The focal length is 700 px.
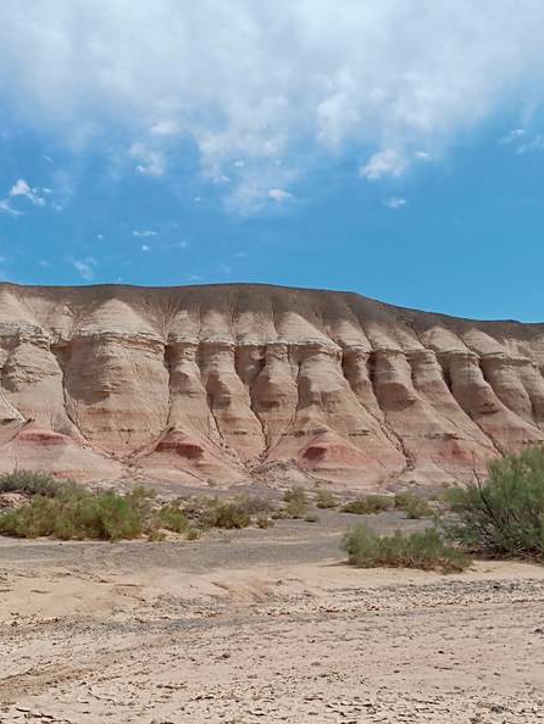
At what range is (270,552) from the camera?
56.2 ft

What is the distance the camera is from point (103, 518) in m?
18.5

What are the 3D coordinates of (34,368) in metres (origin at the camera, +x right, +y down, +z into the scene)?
(-19.15, 0.55, 55.36)

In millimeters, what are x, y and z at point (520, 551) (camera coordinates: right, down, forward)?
(5815, 4469, 16400)

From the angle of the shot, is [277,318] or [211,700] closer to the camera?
[211,700]

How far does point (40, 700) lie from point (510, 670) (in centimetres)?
434

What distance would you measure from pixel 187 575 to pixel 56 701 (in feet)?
25.2

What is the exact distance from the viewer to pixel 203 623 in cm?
896

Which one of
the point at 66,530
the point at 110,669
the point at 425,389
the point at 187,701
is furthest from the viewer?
the point at 425,389

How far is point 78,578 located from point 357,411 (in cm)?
4925

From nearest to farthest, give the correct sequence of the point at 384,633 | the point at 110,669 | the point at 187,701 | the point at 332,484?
the point at 187,701
the point at 110,669
the point at 384,633
the point at 332,484

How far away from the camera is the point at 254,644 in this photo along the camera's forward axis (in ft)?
24.9

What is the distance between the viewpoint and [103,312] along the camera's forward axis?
62.6 meters

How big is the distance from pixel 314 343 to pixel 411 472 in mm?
15453

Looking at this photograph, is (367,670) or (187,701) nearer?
(187,701)

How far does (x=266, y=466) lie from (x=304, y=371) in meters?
12.4

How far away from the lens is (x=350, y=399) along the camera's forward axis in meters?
60.9

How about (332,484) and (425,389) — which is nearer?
(332,484)

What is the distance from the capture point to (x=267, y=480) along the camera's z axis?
4993 cm

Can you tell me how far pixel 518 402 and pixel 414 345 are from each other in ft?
36.3

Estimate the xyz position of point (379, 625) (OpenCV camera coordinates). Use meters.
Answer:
(1.39, 3.39, 8.77)

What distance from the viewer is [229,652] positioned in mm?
7094

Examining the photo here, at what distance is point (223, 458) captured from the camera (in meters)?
52.7
